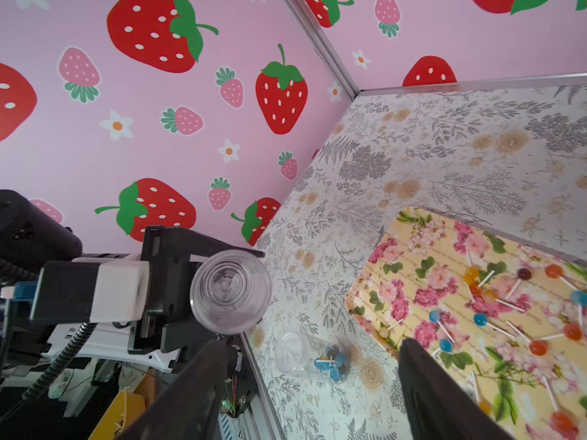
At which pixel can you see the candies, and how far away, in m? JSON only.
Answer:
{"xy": [524, 274], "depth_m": 0.292}

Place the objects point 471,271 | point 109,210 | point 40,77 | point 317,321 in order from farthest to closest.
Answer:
1. point 109,210
2. point 40,77
3. point 317,321
4. point 471,271

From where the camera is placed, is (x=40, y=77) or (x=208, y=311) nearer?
(x=208, y=311)

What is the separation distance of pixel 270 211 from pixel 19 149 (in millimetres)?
594

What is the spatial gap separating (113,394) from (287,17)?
1584 millimetres

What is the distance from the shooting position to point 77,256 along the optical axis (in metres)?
0.205

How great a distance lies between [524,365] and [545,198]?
206mm

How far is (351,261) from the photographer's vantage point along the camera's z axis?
498mm

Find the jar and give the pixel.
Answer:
(230, 292)

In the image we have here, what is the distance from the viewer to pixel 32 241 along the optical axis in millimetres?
182

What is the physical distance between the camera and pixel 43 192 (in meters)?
0.595

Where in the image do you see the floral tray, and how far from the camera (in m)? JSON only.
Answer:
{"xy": [381, 266], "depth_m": 0.440}

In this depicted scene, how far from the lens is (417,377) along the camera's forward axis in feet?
0.257

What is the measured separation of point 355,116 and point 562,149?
50.0 centimetres

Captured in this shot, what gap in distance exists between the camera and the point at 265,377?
0.521 meters

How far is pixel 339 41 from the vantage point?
701 millimetres

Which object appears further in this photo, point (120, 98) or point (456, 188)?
point (120, 98)

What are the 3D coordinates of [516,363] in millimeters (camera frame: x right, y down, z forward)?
(253, 152, 264)

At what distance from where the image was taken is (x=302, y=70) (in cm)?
75.1

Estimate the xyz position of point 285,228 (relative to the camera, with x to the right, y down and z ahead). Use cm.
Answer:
(-2.1, 2.3, 72.0)
